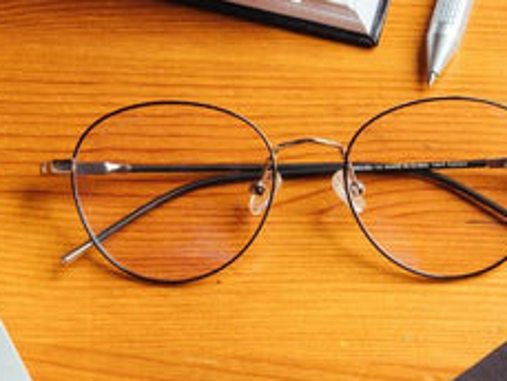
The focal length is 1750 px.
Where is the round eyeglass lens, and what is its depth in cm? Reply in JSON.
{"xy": [173, 189], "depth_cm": 44.4}
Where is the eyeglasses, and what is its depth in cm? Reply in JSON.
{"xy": [379, 173], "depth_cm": 44.7}
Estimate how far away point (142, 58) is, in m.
0.458
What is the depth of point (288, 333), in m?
0.427
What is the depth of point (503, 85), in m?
0.457
